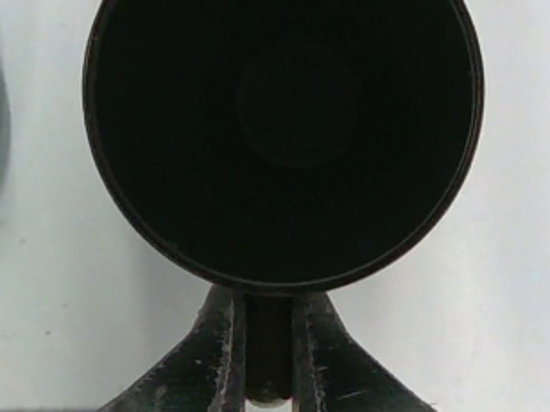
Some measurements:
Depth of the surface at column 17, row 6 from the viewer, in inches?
9.2 in
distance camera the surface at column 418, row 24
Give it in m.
0.125 m
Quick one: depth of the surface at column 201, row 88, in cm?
14.6 cm
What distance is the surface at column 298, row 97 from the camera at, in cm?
15.8 cm
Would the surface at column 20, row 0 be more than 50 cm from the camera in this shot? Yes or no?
no
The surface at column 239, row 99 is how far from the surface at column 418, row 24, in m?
0.048 m
